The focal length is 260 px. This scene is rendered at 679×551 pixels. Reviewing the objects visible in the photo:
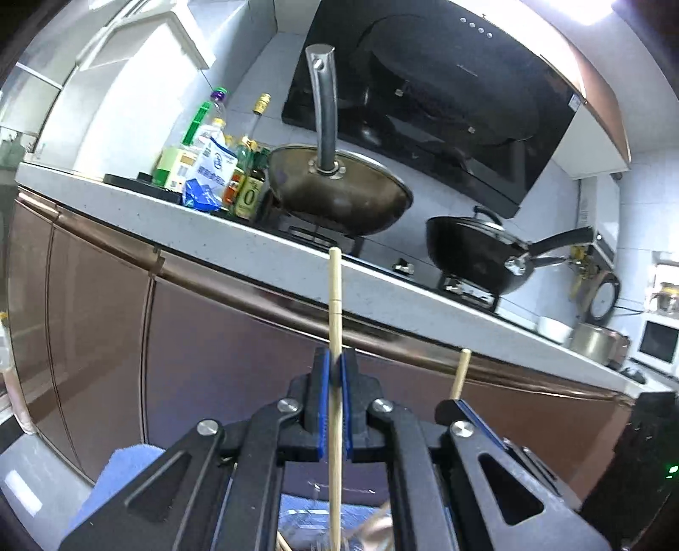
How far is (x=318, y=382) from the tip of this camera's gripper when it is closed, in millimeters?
41

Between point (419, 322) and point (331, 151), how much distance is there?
0.268 m

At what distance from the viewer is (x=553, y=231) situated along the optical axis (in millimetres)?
862

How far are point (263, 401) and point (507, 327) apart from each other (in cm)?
30.1

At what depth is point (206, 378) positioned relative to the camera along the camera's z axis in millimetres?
258

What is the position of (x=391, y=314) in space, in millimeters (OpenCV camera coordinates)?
(55, 29, 252)

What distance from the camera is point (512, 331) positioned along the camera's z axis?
266mm

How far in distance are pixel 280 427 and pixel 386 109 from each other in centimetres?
81.7

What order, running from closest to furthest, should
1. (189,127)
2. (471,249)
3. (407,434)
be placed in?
(407,434) < (189,127) < (471,249)

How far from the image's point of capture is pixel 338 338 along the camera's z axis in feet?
0.403

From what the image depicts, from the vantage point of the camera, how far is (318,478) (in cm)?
28.8

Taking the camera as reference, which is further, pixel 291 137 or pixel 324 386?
pixel 291 137

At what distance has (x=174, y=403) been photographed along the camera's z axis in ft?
0.855

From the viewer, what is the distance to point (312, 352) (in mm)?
261

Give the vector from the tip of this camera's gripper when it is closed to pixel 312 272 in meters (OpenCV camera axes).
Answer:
(-0.022, -0.046, 0.111)

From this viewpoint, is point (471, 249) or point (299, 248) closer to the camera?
point (299, 248)

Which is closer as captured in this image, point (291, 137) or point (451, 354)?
point (451, 354)

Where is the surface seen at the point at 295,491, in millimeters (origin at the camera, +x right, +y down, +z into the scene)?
(-60, 303, 291)

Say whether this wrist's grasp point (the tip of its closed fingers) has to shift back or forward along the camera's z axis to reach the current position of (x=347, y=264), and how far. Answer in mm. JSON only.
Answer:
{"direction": "forward", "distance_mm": 115}

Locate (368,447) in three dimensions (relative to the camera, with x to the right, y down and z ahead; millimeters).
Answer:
(9, 46, 64)

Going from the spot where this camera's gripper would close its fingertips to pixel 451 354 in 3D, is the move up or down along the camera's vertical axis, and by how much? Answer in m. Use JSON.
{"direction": "down", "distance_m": 0.045}

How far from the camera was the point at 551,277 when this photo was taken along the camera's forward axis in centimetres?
89.0

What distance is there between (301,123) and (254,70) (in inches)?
13.93

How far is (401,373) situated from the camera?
27.1 cm

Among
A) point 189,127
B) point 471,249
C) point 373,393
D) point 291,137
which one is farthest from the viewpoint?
point 291,137

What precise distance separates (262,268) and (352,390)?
0.583 feet

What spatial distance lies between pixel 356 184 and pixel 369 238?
407 millimetres
